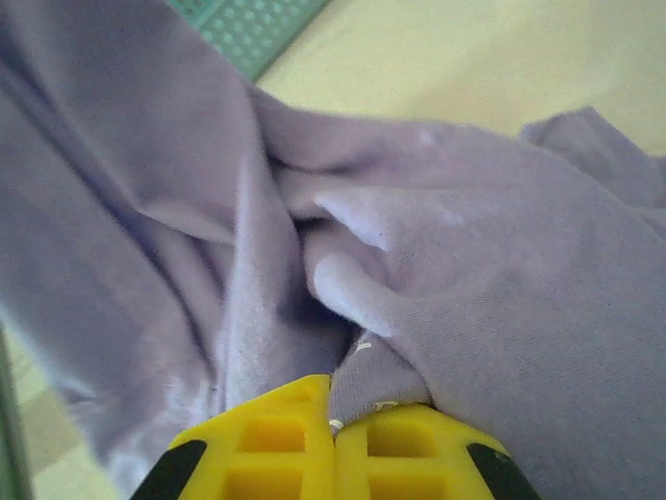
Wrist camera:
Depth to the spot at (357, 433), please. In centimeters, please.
6.6 centimeters.
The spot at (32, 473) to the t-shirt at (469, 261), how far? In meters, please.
0.408 meters.
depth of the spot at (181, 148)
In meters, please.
0.165 meters.
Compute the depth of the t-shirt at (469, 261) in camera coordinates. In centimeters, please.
9.9 centimeters.
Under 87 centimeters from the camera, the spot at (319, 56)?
Yep.
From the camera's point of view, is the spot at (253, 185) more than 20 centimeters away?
Nope.
